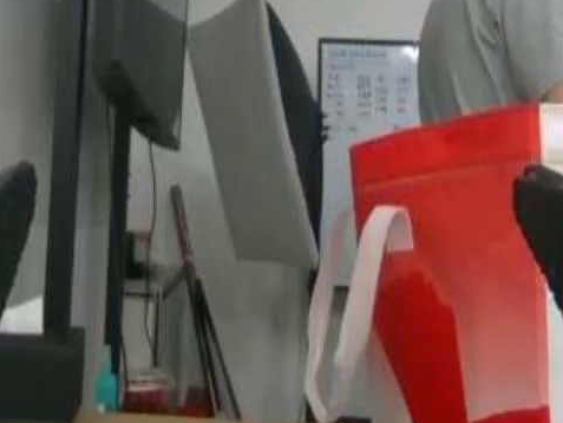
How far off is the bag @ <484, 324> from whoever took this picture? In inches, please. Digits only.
13.5
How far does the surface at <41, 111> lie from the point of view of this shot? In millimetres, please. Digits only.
1097
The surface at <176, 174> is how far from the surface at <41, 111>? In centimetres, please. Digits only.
205.7
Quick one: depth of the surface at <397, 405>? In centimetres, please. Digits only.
39.6
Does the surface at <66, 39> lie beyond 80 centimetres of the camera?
Yes.
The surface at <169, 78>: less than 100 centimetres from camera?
No.
